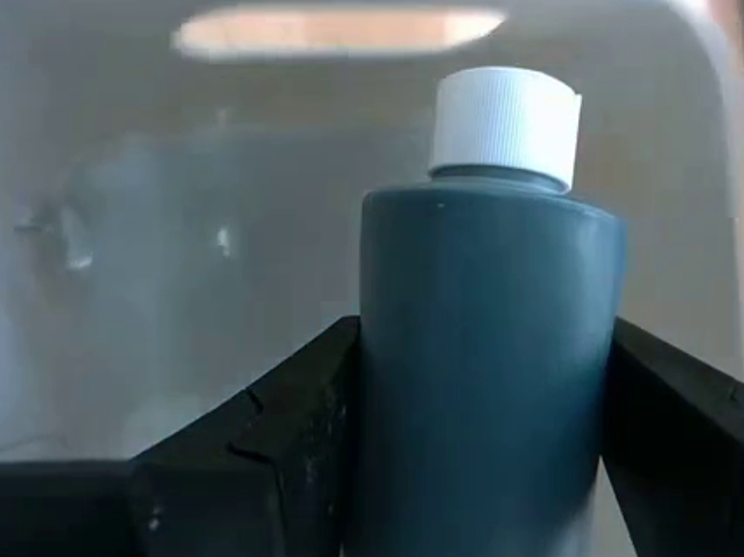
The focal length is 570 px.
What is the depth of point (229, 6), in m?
0.147
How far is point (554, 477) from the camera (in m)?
0.083
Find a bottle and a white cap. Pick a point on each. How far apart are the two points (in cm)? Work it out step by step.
Bottle: pixel (492, 258), depth ~ 8.1 cm
White cap: pixel (507, 110), depth ~ 8.8 cm
Gap across the image ~ 2.3 cm
Depth gap = 8.8 - 8.1 = 0.7 cm
Total distance = sqrt(gap across the image**2 + depth gap**2) = sqrt(2.3**2 + 0.7**2) = 2.4 cm
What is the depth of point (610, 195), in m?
0.204
